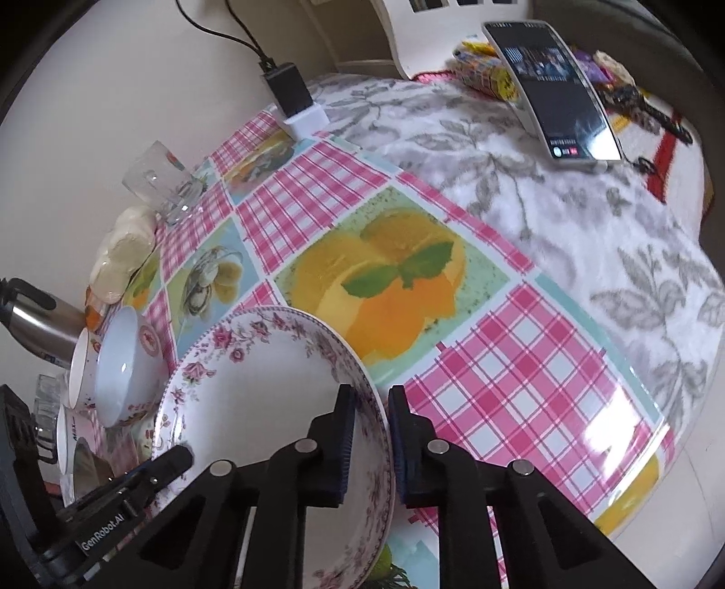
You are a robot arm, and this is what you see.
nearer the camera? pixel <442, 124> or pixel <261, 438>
pixel <261, 438>
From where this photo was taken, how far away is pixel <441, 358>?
about 14.1 cm
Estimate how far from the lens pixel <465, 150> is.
about 18.9 cm
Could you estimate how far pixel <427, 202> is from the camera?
about 18.1 cm
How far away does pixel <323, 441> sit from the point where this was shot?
about 8.3 cm
